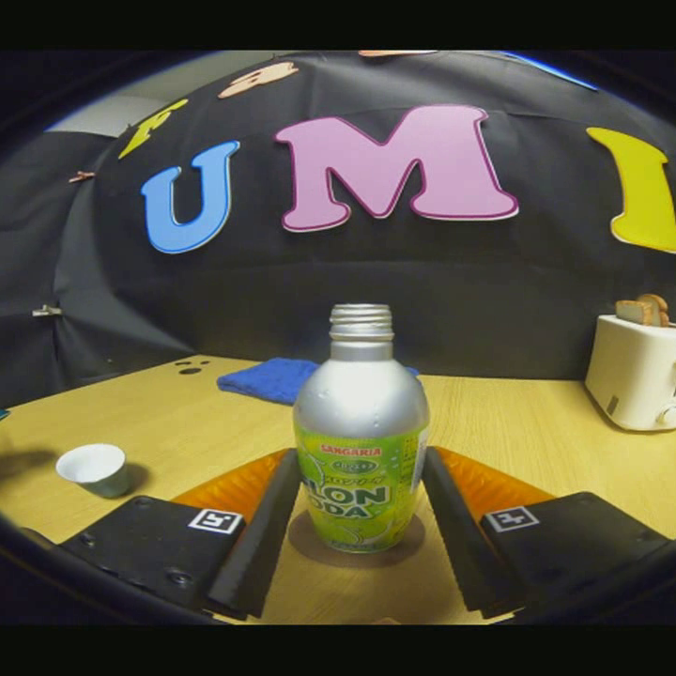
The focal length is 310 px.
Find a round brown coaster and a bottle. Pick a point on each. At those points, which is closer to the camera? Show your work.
Round brown coaster: at (306, 536), depth ≈ 16.0 cm
Bottle: at (361, 411), depth ≈ 11.2 cm
Compare the depths: 11.2 < 16.0
Answer: bottle
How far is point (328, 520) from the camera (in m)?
0.134
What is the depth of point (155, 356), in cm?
63.3
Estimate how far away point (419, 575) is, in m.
0.128
